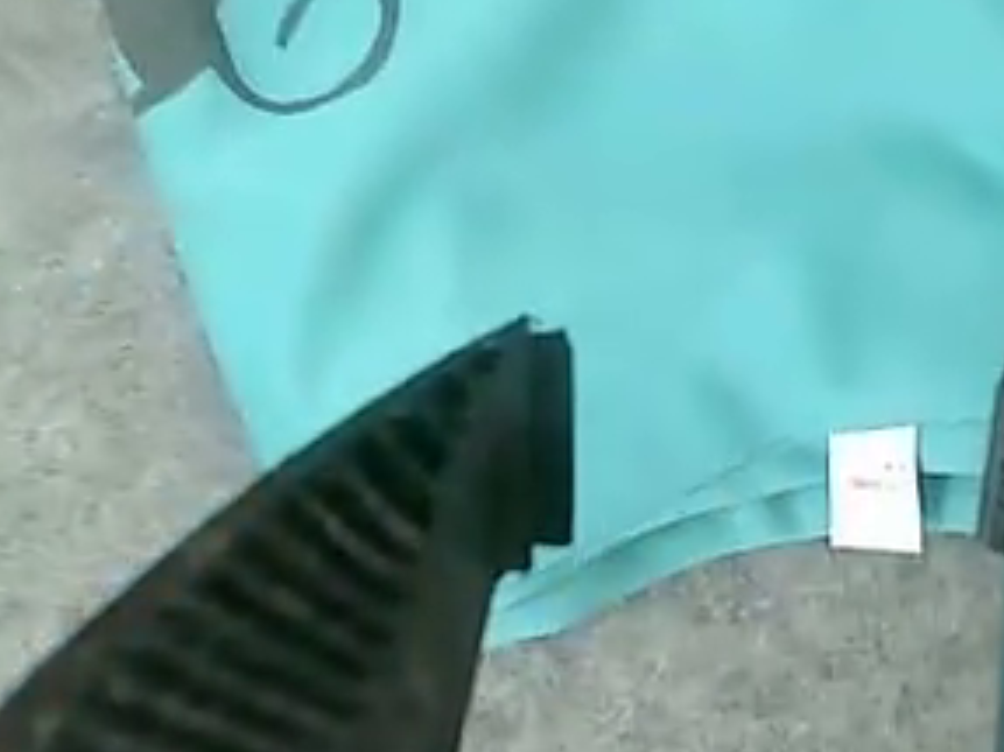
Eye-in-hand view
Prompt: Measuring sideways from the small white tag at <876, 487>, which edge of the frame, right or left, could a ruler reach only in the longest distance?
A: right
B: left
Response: B

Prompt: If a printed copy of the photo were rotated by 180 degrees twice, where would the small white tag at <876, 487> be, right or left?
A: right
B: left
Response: A

